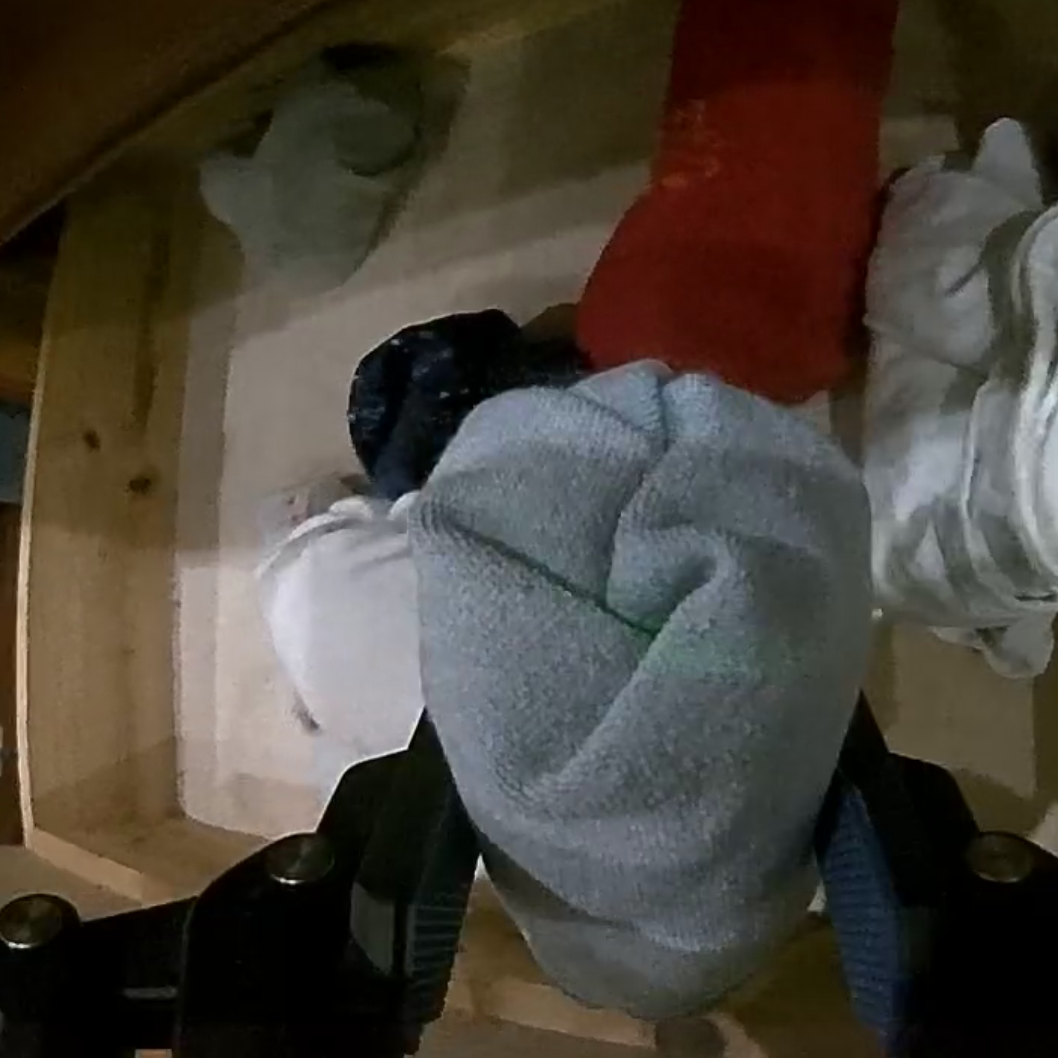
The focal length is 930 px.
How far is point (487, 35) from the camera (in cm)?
29.0
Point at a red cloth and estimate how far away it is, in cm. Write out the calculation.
Pixel: (736, 267)
Edges: (660, 131), (878, 173)
Size in pixels = √((878 − 660)² + (173 − 131)²) = 222 px
Actual size ≈ 4.7 cm
Depth = focal length × actual size ÷ size in pixels = 930 × 4.7 ÷ 222 = 19.7 cm
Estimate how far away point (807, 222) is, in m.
0.181
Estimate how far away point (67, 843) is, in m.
0.253
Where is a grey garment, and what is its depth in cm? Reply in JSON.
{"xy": [644, 602], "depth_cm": 8.7}
